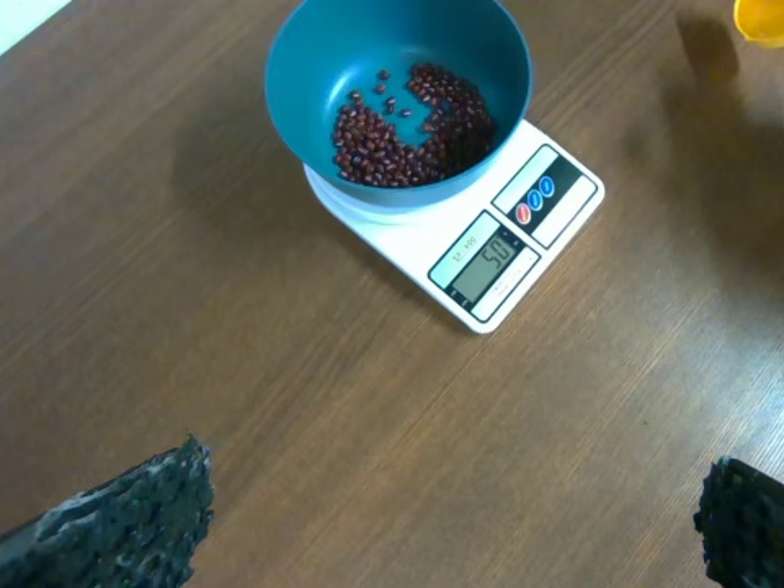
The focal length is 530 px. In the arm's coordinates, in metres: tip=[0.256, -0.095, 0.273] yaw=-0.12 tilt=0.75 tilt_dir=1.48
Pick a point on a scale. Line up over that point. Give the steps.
Scale: at (476, 244)
Going straight down, the gripper lands at: (473, 461)
Error right in the picture ≈ 0.002 m
Error up in the picture ≈ 0.153 m
Picture right, in the arm's axes = (cos(yaw), sin(yaw)) = (cos(-0.12), sin(-0.12)) = (0.993, -0.120)
Picture up, in the arm's axes = (-sin(yaw), cos(yaw)) = (0.120, 0.993)
Move = error right * picture right + error up * picture up = 0.002 * (0.993, -0.120) + 0.153 * (0.120, 0.993) = (0.020, 0.152) m
Goal = tip + move = (0.256, -0.095) + (0.020, 0.152) = (0.276, 0.057) m
Distance to move = sqrt(0.020^2 + 0.152^2) = 0.153 m
Lined up already (within 0.02 m)? 0.153 >= 0.02, so no
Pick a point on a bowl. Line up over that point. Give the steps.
Bowl: at (345, 40)
Going straight down, the gripper lands at: (473, 461)
Error right in the picture ≈ -0.093 m
Error up in the picture ≈ 0.293 m
Picture right, in the arm's axes = (cos(yaw), sin(yaw)) = (cos(-0.12), sin(-0.12)) = (0.993, -0.120)
Picture up, in the arm's axes = (-sin(yaw), cos(yaw)) = (0.120, 0.993)
Move = error right * picture right + error up * picture up = -0.093 * (0.993, -0.120) + 0.293 * (0.120, 0.993) = (-0.057, 0.302) m
Goal = tip + move = (0.256, -0.095) + (-0.057, 0.302) = (0.199, 0.207) m
Distance to move = sqrt((-0.057)^2 + 0.302^2) = 0.307 m
Lined up already (within 0.02 m)? 0.307 >= 0.02, so no
